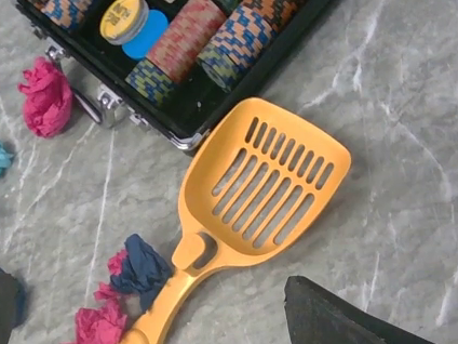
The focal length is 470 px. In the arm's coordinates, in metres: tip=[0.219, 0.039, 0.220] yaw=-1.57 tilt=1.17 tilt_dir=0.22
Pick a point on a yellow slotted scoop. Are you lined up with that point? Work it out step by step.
Yellow slotted scoop: at (269, 167)
Where the gripper would land if lowered straight down: (297, 315)
Error right in the image ~ -0.012 m
Error up in the image ~ 0.113 m
Image right, in the arm's axes = (cos(yaw), sin(yaw)) = (cos(-1.57), sin(-1.57)) = (0.001, -1.000)
Image up, in the arm's axes = (-sin(yaw), cos(yaw)) = (1.000, 0.001)
Move = error right * image right + error up * image up = -0.012 * (0.001, -1.000) + 0.113 * (1.000, 0.001) = (0.113, 0.012) m
New position = tip + move = (0.219, 0.039) + (0.113, 0.012) = (0.332, 0.051) m
Length of the move = sqrt(0.113**2 + 0.012**2) = 0.114 m
Lined up (within 0.02 m)? 0.114 >= 0.02, so no
